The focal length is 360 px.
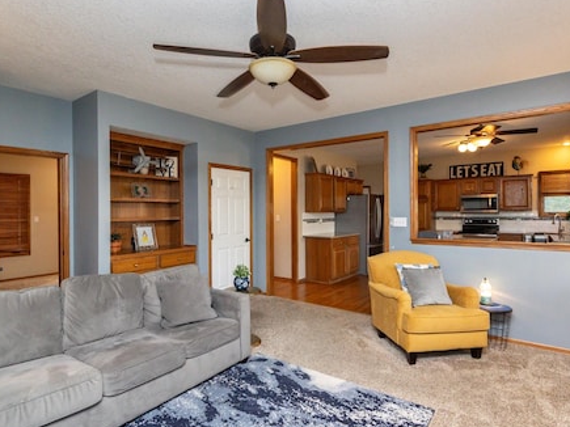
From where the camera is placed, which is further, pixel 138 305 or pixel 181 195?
pixel 181 195

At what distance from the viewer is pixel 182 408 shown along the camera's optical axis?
7.63 ft

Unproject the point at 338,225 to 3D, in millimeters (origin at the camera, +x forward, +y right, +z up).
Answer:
(7718, 1159, -291)

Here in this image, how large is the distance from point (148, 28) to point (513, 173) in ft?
23.9

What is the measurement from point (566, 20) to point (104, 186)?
4.31 meters

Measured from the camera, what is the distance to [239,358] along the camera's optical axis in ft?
9.73

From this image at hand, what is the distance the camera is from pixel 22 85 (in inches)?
149

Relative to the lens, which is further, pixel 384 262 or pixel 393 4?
pixel 384 262

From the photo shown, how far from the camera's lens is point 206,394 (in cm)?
250

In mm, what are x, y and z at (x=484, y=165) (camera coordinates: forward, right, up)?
(7486, 4131, 972)

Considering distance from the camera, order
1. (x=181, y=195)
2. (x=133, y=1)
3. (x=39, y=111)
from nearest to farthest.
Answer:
(x=133, y=1)
(x=39, y=111)
(x=181, y=195)

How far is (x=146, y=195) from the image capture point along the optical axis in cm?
503

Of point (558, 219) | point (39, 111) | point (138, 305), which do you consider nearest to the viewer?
point (138, 305)

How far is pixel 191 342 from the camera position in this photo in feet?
8.30

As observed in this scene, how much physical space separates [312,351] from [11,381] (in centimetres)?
233

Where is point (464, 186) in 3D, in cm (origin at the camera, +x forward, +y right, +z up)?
(751, 375, 54)

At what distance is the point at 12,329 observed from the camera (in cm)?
211

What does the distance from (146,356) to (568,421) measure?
106 inches

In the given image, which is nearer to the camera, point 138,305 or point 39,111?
point 138,305

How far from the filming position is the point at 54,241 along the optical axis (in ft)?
21.6

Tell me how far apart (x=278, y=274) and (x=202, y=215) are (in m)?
2.53

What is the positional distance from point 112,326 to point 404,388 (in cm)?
222

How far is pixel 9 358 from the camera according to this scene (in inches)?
81.1
